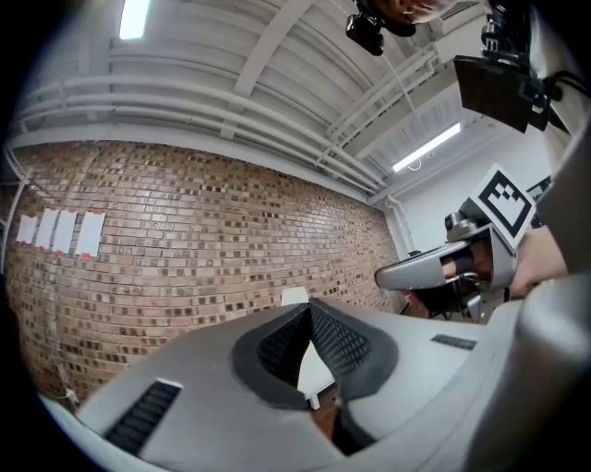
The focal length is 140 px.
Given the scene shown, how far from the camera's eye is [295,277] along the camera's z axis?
3.762 ft

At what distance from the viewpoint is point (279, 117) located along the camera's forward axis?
104.3 cm

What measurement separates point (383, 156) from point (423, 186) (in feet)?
3.57

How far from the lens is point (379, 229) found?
8.519 feet

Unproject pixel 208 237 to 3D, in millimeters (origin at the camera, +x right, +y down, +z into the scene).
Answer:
(-648, 42, 847)

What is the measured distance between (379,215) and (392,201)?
48.7 centimetres

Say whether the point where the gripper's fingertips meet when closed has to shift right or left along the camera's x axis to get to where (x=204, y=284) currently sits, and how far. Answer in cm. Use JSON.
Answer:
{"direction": "left", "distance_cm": 62.2}

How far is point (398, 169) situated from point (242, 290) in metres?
2.37

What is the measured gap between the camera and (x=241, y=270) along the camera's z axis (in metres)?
0.91

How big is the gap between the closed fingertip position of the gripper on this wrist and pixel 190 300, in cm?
94.0

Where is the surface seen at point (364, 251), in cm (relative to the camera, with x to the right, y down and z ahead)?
(89.5, 29.1, 192.5)

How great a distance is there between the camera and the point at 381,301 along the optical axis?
1761mm

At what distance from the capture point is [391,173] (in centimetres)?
258.4

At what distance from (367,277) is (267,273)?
1383 mm

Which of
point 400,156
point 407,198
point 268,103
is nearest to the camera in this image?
point 268,103

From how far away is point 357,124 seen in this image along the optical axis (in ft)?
4.95

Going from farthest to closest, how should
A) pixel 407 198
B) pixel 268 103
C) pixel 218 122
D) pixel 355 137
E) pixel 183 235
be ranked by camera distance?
pixel 407 198 > pixel 355 137 > pixel 268 103 > pixel 218 122 > pixel 183 235

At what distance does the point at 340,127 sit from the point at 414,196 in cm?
217.9

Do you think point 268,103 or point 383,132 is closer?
point 268,103

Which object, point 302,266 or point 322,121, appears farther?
point 322,121

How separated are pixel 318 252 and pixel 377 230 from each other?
1.69 m

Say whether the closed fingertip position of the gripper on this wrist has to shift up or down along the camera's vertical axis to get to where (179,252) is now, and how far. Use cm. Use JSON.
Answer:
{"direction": "down", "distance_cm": 7.8}

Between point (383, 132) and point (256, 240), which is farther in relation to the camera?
point (383, 132)

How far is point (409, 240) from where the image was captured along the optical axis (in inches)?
94.78

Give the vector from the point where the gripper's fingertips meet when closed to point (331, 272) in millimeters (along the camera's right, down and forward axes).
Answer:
(295, 376, 1290)

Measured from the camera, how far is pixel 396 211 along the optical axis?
8.669 feet

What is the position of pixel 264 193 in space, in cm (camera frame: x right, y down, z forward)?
(-36.0, -36.2, 126.2)
